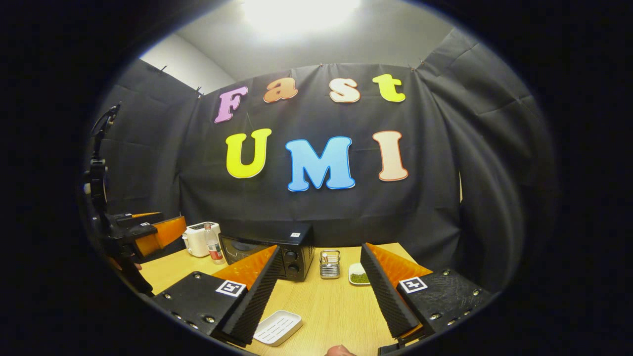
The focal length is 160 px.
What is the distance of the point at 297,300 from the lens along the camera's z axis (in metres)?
0.336

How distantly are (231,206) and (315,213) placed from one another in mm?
519

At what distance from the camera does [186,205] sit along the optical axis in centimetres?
88.6

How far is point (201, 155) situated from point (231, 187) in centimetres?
40.2

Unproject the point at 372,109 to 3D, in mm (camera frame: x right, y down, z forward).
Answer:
(307, -458, 763)

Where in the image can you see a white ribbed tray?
[277,328]

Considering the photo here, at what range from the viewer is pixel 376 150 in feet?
2.458

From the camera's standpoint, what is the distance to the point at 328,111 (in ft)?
2.610

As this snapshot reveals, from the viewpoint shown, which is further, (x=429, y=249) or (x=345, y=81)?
(x=345, y=81)

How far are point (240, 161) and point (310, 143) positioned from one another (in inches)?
16.66

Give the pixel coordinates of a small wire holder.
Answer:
[329,264]

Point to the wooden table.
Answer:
[326, 306]

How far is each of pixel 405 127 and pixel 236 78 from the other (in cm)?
257.4

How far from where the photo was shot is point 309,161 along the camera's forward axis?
79.0cm

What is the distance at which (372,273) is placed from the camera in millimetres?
99

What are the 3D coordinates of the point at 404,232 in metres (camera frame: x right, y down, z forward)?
(0.452, 0.299, 0.700)

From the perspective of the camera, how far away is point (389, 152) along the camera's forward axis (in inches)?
28.91

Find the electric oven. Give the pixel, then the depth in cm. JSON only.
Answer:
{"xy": [298, 257], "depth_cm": 43.0}

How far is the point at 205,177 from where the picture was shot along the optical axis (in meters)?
0.876

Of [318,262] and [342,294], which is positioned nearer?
[342,294]

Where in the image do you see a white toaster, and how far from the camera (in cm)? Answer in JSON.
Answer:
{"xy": [197, 238], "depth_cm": 53.6}
